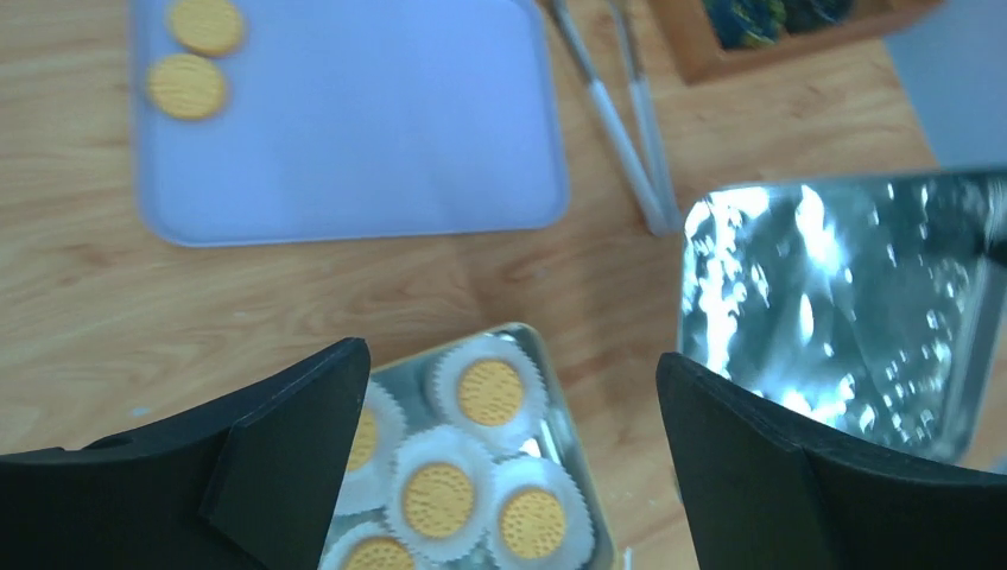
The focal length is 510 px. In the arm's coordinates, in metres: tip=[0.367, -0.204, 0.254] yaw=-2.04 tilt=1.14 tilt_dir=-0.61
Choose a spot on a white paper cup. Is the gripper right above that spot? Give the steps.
White paper cup: pixel (526, 474)
Going straight down, the gripper lands at: (418, 388)
Gap right in the image ≈ 0.083 m
Gap up in the image ≈ -0.058 m
Image right, in the arm's axes = (cos(yaw), sin(yaw)) = (cos(-2.04), sin(-2.04)) = (-0.452, -0.892)
Image up, in the arm's axes = (-sin(yaw), cos(yaw)) = (0.892, -0.452)
Move = gap right × image right + gap up × image up = 0.083 × (-0.452, -0.892) + (-0.058) × (0.892, -0.452) = (-0.089, -0.048) m
Goal = tip + move = (0.367, -0.204) + (-0.089, -0.048) = (0.278, -0.252) m
Length of the move = √((-0.089)² + (-0.048)²) = 0.101 m
Lined up (within 0.02 m)? 0.101 ≥ 0.02, so no
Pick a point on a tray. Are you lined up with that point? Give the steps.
Tray: pixel (382, 135)
Going straight down, the gripper lands at: (418, 388)
Gap right in the image ≈ -0.039 m
Gap up in the image ≈ 0.192 m
Image right, in the arm's axes = (cos(yaw), sin(yaw)) = (cos(-2.04), sin(-2.04)) = (-0.452, -0.892)
Image up, in the arm's axes = (-sin(yaw), cos(yaw)) = (0.892, -0.452)
Move = gap right × image right + gap up × image up = -0.039 × (-0.452, -0.892) + 0.192 × (0.892, -0.452) = (0.189, -0.052) m
Goal = tip + move = (0.367, -0.204) + (0.189, -0.052) = (0.556, -0.256) m
Length of the move = √(0.189² + (-0.052)²) = 0.196 m
Lined up (within 0.02 m)? 0.196 ≥ 0.02, so no
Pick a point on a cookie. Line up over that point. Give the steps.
Cookie: pixel (187, 83)
Going straight down, the gripper lands at: (418, 388)
Gap right in the image ≈ -0.174 m
Gap up in the image ≈ 0.202 m
Image right, in the arm's axes = (cos(yaw), sin(yaw)) = (cos(-2.04), sin(-2.04)) = (-0.452, -0.892)
Image up, in the arm's axes = (-sin(yaw), cos(yaw)) = (0.892, -0.452)
Move = gap right × image right + gap up × image up = -0.174 × (-0.452, -0.892) + 0.202 × (0.892, -0.452) = (0.259, 0.064) m
Goal = tip + move = (0.367, -0.204) + (0.259, 0.064) = (0.626, -0.140) m
Length of the move = √(0.259² + 0.064²) = 0.267 m
Lined up already (within 0.02 m)? 0.267 ≥ 0.02, so no
